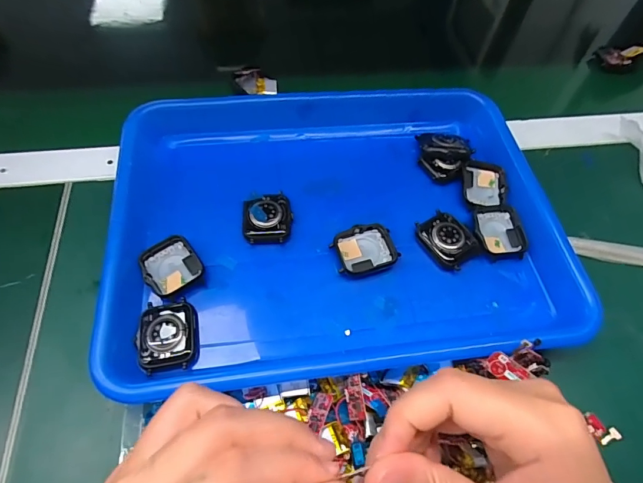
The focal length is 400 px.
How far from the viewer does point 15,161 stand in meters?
0.36

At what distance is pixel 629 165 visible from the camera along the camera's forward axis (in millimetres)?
378

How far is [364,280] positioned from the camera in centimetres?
29.3

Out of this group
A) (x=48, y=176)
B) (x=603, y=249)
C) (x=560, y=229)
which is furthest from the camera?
(x=48, y=176)

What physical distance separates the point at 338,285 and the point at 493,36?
5.794ft

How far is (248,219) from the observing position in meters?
0.30

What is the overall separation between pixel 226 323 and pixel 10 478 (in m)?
0.15

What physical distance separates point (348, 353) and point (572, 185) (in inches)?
11.91

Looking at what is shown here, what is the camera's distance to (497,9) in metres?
1.55

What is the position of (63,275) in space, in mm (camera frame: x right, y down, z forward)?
(-196, 26, 306)

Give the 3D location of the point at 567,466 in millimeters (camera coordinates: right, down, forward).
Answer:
(85, 78, 138)

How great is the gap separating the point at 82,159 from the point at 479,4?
1.77 meters

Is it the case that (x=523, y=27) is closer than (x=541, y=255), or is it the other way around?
(x=541, y=255)

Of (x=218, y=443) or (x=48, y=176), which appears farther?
(x=48, y=176)

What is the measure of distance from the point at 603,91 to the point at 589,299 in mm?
888

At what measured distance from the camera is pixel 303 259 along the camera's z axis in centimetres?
29.8

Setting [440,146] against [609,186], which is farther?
[609,186]

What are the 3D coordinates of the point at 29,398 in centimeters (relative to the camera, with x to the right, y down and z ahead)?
(-18.9, 10.2, 26.0)

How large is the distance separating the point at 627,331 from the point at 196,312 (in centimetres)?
32.4

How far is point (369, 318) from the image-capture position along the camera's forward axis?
0.28 metres

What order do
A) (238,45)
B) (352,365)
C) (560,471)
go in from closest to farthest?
(560,471), (352,365), (238,45)

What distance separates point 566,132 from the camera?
17.71 inches

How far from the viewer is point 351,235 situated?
30.8 cm
